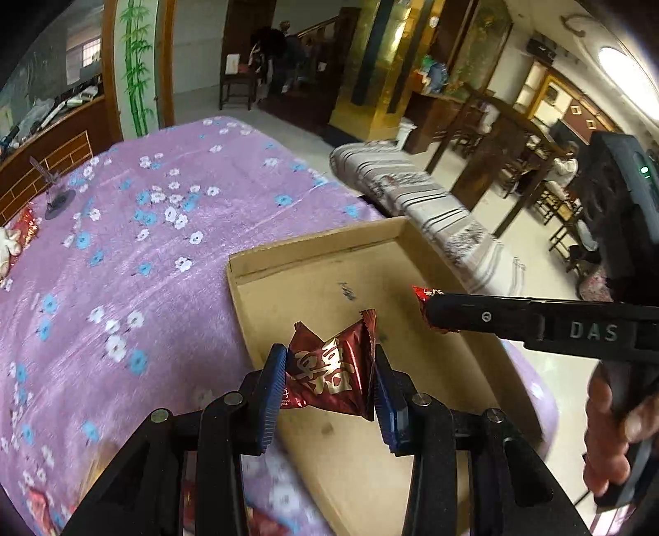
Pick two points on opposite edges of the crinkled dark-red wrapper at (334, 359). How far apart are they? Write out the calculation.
Actual span ≈ 3.9 cm
Edges: (288, 354), (374, 365)
Span in the image = √((374 - 288)² + (365 - 354)²) = 87 px
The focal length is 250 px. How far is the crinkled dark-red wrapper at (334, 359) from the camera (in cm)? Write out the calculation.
Distance from the camera = focal length · actual span / span in the image = 250 · 3.9 / 87 = 11.2 cm
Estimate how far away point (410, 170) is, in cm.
76.2
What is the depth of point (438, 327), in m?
0.133
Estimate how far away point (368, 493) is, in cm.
14.7
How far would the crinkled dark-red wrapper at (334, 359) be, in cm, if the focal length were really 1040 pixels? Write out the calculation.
Distance from the camera = focal length · actual span / span in the image = 1040 · 3.9 / 87 = 46.6 cm
